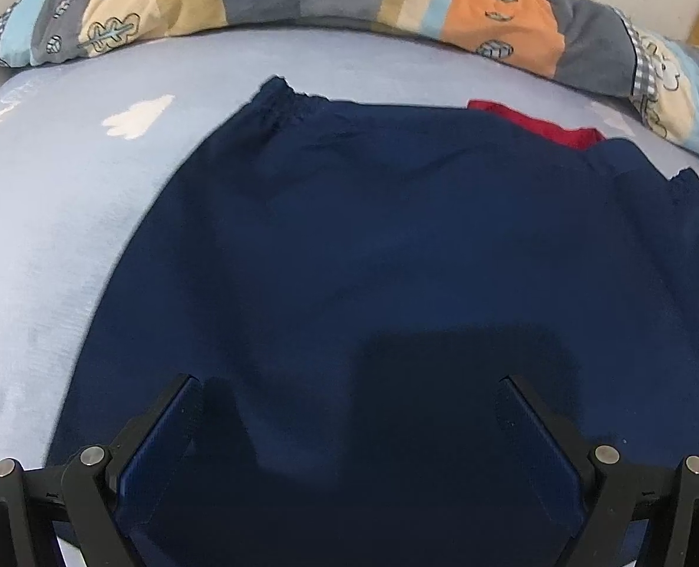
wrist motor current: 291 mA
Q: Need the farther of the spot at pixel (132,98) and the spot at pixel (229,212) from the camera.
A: The spot at pixel (132,98) is deeper.
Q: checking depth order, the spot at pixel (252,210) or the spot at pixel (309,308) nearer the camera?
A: The spot at pixel (309,308), I think.
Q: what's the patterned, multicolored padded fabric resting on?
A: the light blue sheet
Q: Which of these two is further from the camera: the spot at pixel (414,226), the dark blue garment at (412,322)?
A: Farther: the spot at pixel (414,226)
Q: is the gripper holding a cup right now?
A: No, there's no cup in the gripper.
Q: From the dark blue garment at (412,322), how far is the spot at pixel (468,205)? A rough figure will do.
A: About 8 centimeters apart.
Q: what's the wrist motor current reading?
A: 291 mA
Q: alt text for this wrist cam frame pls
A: A dark navy garment lies spread on a light blue sheet in front of two black gripper fingers.
